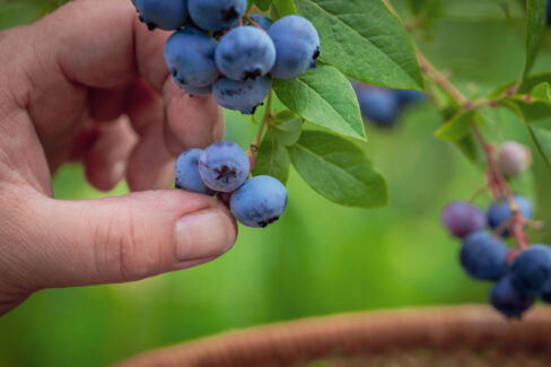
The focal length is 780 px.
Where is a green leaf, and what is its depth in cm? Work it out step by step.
Pixel: (338, 171)
Endpoints: (297, 142), (386, 202)
Size in pixels = sqrt((386 - 297)^2 + (202 - 142)^2) = 107 px
Real size ≈ 2.9 cm
Depth = focal length * real size / size in pixels = 780 * 2.9 / 107 = 21.1 cm
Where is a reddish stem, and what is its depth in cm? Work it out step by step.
Pixel: (503, 191)
Endpoints: (474, 123), (525, 247)
Size in pixels = sqrt((525 - 474)^2 + (247 - 123)^2) = 134 px
Real size ≈ 4.3 cm
Depth = focal length * real size / size in pixels = 780 * 4.3 / 134 = 25.0 cm
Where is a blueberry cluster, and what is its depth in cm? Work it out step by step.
Pixel: (232, 183)
Endpoints: (182, 154), (283, 211)
Size in pixels = sqrt((283 - 182)^2 + (211 - 154)^2) = 116 px
Real size ≈ 2.8 cm
Depth = focal length * real size / size in pixels = 780 * 2.8 / 116 = 18.8 cm
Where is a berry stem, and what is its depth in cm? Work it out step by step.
Pixel: (262, 124)
Endpoints: (253, 155), (272, 92)
Size in pixels = sqrt((272 - 253)^2 + (155 - 92)^2) = 66 px
Real size ≈ 1.7 cm
Depth = focal length * real size / size in pixels = 780 * 1.7 / 66 = 20.1 cm
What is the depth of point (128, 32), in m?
0.245
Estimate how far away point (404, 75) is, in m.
0.194
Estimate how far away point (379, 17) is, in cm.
19.0
